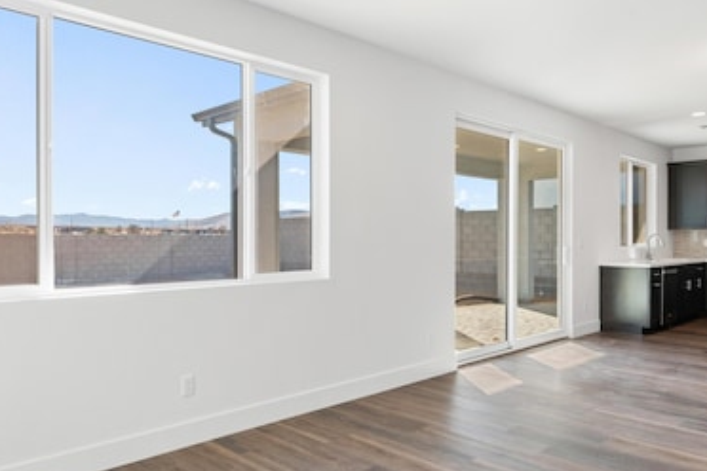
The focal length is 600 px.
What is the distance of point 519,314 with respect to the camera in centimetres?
629

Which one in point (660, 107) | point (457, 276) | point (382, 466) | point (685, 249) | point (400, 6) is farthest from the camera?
point (685, 249)

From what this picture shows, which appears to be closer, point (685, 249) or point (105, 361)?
point (105, 361)

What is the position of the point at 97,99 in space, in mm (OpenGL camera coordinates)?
(-1390, 737, -3320)

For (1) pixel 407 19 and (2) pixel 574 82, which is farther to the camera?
(2) pixel 574 82

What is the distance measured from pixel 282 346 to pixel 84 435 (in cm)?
130

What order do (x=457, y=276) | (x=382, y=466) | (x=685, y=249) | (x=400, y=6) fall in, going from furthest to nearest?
(x=685, y=249) → (x=457, y=276) → (x=400, y=6) → (x=382, y=466)

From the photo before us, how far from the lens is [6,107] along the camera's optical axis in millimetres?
2997

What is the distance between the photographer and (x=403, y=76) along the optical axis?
4.81 m

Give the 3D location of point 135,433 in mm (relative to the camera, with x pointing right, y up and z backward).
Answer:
(-1171, -1075, -3227)

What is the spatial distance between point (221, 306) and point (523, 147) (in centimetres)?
405

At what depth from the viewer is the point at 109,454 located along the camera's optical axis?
123 inches

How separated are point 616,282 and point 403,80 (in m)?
4.30

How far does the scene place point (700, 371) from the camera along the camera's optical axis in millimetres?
5220

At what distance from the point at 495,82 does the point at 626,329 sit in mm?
3751

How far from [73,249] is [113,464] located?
1144 millimetres

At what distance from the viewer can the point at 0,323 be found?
2810 mm

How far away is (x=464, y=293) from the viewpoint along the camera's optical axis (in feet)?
18.6

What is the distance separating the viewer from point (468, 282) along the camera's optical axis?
5677 mm

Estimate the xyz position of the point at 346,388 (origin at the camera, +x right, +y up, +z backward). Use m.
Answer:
(-0.04, -1.12, -4.34)

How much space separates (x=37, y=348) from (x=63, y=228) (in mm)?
627

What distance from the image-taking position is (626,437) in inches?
137

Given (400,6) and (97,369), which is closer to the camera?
(97,369)
